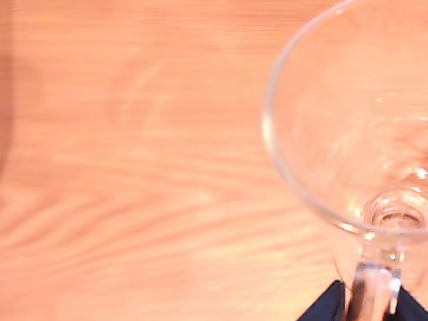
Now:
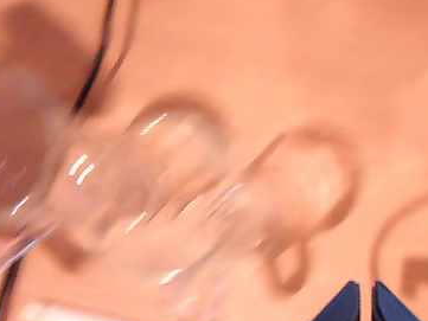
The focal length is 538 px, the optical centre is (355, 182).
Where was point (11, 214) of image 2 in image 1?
out of view
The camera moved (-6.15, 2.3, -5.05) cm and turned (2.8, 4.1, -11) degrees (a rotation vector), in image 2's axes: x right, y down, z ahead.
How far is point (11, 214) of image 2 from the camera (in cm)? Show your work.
Same point in image 1: out of view, so can't triangulate
Depth ≈ 33.1 cm
